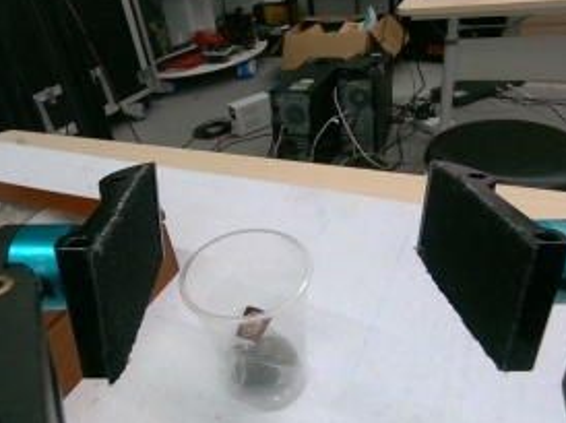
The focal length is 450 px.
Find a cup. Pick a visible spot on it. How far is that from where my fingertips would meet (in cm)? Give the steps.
Where the fingertips would meet: pixel (291, 244), depth ≈ 11.2 cm
Cup: pixel (244, 275), depth ≈ 27.3 cm
Forward = object depth - fingertip depth = 27.3 - 11.2 = 16.1 cm
Right of the fingertips ≈ -1.6 cm
Down from the fingertips ≈ 2.8 cm
Straight-line distance = sqrt(forward^2 + right^2 + down^2) = sqrt(16.1^2 + (-1.6)^2 + 2.8^2) = 16.4 cm
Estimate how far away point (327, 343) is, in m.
0.303
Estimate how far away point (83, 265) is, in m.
0.075
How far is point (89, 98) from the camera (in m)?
1.533
